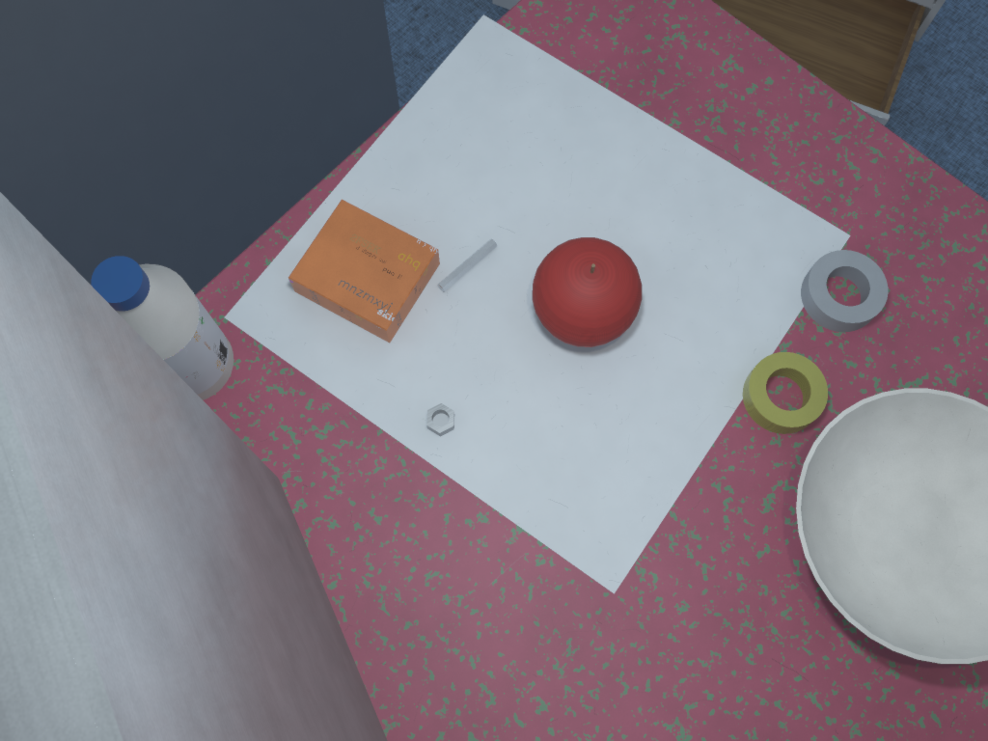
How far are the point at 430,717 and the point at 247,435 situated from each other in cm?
23.4

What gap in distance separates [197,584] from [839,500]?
499mm

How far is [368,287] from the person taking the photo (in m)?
0.712

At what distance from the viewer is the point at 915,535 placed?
68.3cm

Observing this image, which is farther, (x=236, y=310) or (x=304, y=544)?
(x=236, y=310)

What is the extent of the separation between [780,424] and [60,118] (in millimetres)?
765

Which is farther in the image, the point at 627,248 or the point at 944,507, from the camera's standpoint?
the point at 627,248

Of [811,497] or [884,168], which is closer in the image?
[811,497]

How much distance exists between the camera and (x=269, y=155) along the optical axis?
1.343 metres

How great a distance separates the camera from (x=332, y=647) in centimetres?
58.0

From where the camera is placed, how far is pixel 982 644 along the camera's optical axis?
62.7 cm

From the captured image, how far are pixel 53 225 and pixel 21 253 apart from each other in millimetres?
887

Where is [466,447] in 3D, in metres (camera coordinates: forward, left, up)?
(0.704, 0.020, -0.055)

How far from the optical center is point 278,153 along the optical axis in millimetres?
1357

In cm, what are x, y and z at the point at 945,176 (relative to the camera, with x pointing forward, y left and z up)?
(77.5, -35.5, 15.3)

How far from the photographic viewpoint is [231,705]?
298mm

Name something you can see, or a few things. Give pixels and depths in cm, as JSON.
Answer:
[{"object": "nut", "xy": [440, 410], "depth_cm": 70.4}]

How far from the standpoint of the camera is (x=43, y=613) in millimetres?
210
